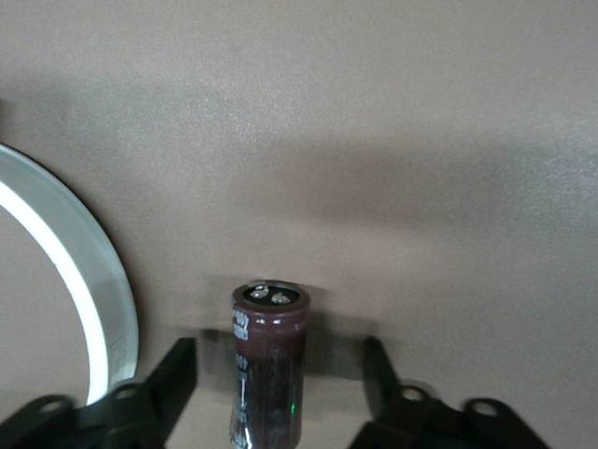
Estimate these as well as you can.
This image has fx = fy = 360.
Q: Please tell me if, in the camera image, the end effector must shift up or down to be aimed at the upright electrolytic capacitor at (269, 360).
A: Up
